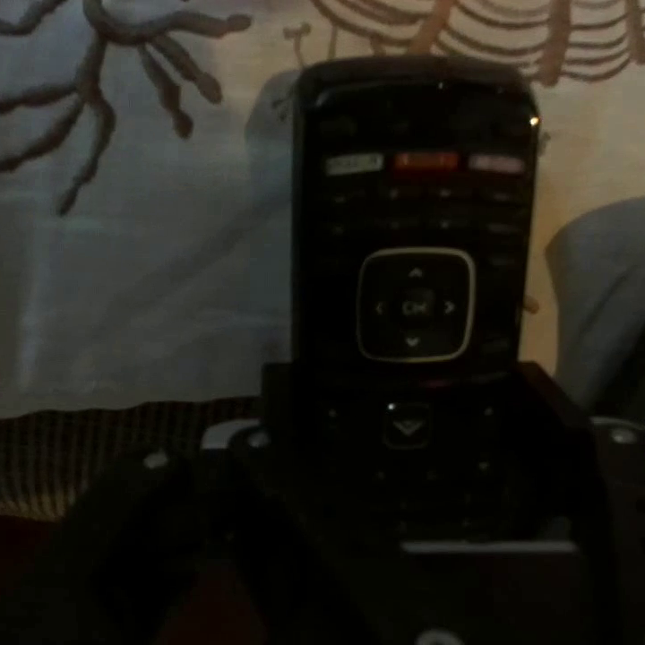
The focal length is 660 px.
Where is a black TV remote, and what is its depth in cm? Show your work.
Location: (416, 126)
Edges: (408, 475), (418, 57)
Span in the image = √((418 - 408)² + (475 - 57)²) = 418 px
Physical span ≈ 9.2 cm
Depth = focal length · physical span / span in the image = 660 · 9.2 / 418 = 14.5 cm
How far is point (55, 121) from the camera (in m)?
0.147
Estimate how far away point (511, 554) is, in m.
0.096
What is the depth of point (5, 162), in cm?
14.6
